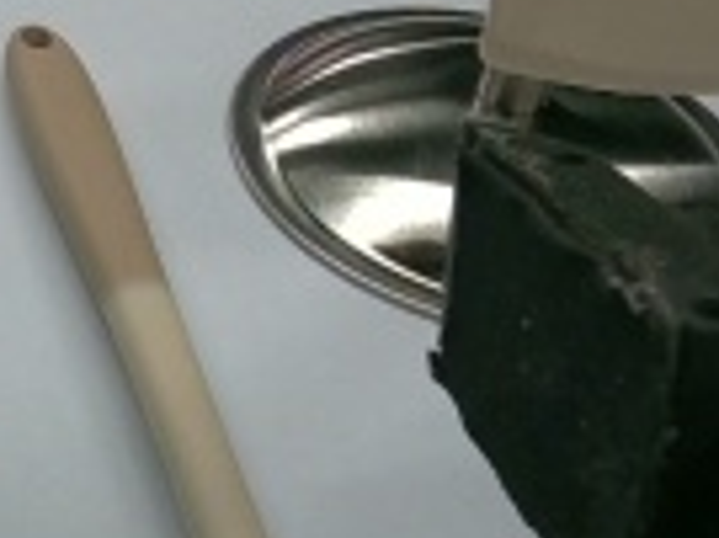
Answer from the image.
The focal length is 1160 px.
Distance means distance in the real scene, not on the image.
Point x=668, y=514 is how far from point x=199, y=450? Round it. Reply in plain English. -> Roughly 16 cm in a straight line.
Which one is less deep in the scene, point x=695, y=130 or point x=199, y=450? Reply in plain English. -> Point x=199, y=450 is the nearer one.
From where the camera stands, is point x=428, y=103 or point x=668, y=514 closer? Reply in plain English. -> The closer one is point x=668, y=514.
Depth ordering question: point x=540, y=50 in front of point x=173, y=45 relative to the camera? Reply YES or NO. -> YES.
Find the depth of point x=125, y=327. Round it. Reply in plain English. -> Roughly 25 cm from the viewpoint.
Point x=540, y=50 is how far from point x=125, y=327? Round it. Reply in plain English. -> approx 10 cm
